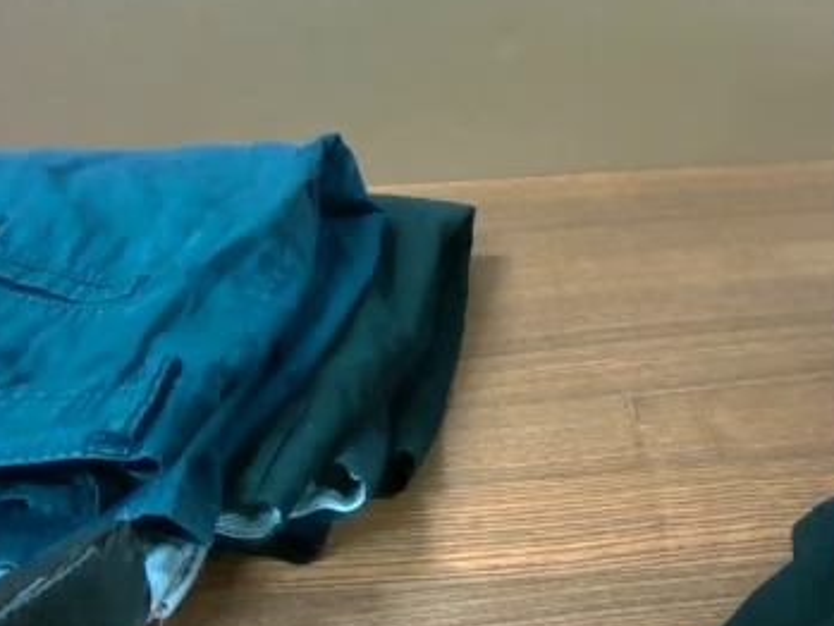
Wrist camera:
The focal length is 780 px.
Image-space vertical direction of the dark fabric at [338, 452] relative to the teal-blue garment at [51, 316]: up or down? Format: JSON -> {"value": "down"}
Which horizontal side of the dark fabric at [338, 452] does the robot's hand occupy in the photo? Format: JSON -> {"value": "right"}
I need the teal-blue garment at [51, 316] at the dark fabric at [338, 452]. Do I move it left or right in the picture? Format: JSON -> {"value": "right"}
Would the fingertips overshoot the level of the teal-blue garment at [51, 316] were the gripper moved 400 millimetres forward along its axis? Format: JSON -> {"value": true}
